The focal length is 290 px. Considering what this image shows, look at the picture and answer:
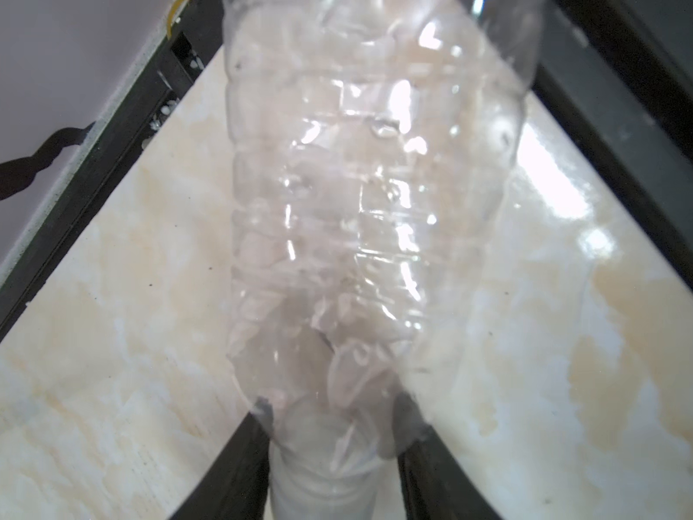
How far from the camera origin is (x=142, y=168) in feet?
0.364

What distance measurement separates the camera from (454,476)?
0.065 metres

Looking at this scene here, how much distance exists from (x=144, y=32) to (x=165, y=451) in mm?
200

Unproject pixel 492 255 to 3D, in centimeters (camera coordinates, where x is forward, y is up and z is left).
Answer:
(8.5, 0.1, -4.1)

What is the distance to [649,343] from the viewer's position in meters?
0.080

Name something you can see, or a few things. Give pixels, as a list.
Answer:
- clear crumpled bottle (368, 216)

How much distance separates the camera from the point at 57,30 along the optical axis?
122 millimetres

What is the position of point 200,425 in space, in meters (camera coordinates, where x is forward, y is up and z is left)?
(0.124, -0.066, 0.062)

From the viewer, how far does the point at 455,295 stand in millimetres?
88

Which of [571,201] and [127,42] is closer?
[571,201]

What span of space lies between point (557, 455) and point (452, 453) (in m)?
0.029

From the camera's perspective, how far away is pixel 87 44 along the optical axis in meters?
0.135

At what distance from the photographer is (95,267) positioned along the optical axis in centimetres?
12.6

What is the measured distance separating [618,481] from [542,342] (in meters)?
0.040

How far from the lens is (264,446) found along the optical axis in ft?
0.278

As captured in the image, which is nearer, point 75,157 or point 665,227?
point 665,227

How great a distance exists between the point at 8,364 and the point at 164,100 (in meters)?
0.165

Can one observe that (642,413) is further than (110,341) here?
No
